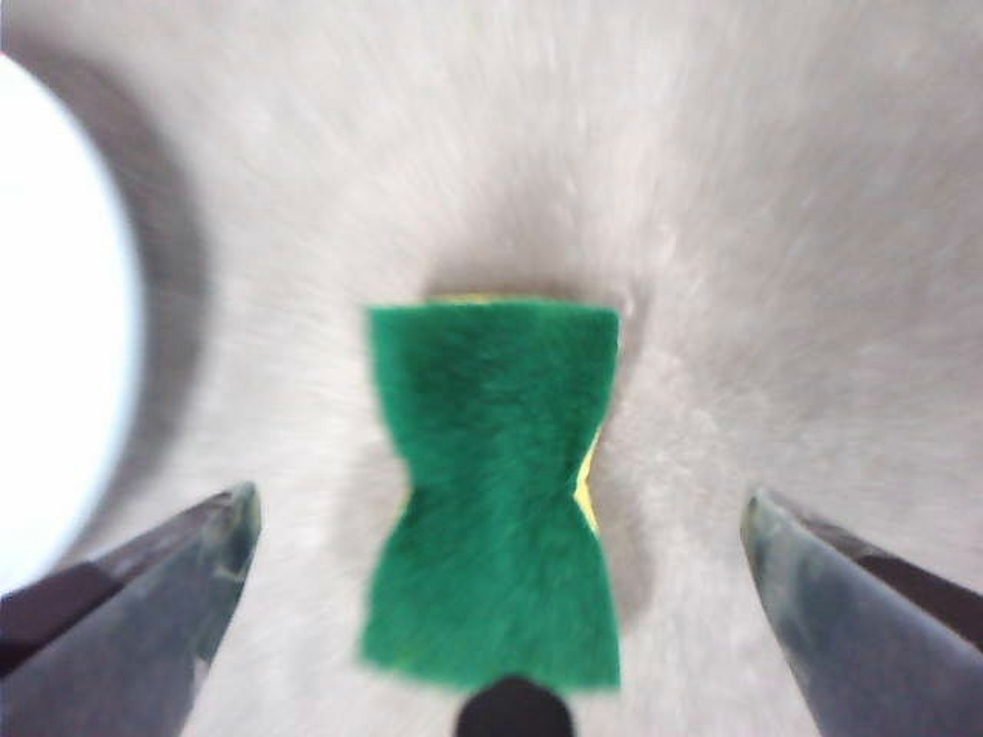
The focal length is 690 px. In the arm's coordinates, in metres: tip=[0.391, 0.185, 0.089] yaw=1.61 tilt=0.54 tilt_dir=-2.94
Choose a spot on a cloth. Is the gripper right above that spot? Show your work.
Cloth: at (493, 493)
Going straight down, the gripper lands at: (516, 496)
Offset right in the image ≈ -0.006 m
Offset up in the image ≈ 0.000 m
Image right, in the arm's axes = (cos(yaw), sin(yaw)) = (cos(1.61), sin(1.61)) = (-0.039, 0.999)
Image up, in the arm's axes = (-sin(yaw), cos(yaw)) = (-0.999, -0.039)
Move = offset right × image right + offset up × image up = -0.006 × (-0.039, 0.999) + 0.000 × (-0.999, -0.039) = (0.000, -0.006) m
Goal = tip + move = (0.391, 0.185) + (0.000, -0.006) = (0.391, 0.179) m
Length of the move = √(0.000² + (-0.006)²) = 0.006 m
Lined up (within 0.02 m)? 0.006 < 0.02, so yes
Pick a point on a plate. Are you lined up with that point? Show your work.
Plate: at (52, 321)
Going straight down, the gripper lands at: (516, 496)
Offset right in the image ≈ -0.149 m
Offset up in the image ≈ 0.052 m
Image right, in the arm's axes = (cos(yaw), sin(yaw)) = (cos(1.61), sin(1.61)) = (-0.039, 0.999)
Image up, in the arm's axes = (-sin(yaw), cos(yaw)) = (-0.999, -0.039)
Move = offset right × image right + offset up × image up = -0.149 × (-0.039, 0.999) + 0.052 × (-0.999, -0.039) = (-0.046, -0.151) m
Goal = tip + move = (0.391, 0.185) + (-0.046, -0.151) = (0.345, 0.034) m
Length of the move = √((-0.046)² + (-0.151)²) = 0.158 m
Lined up (within 0.02 m)? 0.158 ≥ 0.02, so no
